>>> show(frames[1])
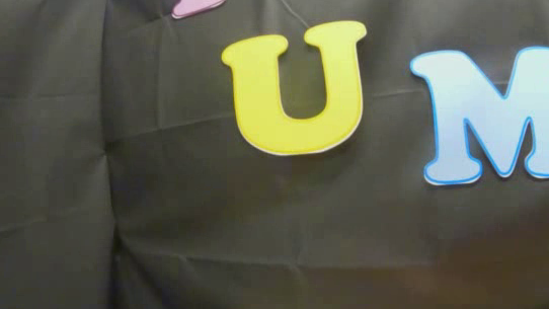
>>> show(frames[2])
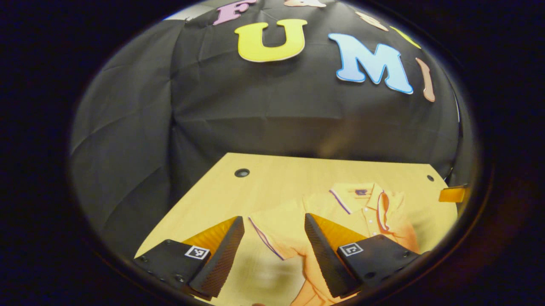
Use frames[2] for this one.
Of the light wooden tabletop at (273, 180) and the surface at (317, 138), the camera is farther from the surface at (317, 138).
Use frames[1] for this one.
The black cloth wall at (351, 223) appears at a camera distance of seventy centimetres.
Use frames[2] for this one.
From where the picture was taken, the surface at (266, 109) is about fifty-five centimetres away.
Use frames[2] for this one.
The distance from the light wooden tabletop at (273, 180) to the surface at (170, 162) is seventy-four centimetres.
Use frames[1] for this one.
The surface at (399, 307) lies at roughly sixty-four centimetres from the camera.
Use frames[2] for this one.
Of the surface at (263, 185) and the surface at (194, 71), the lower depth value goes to the surface at (263, 185).
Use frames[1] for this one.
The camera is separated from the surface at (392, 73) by sixty-nine centimetres.
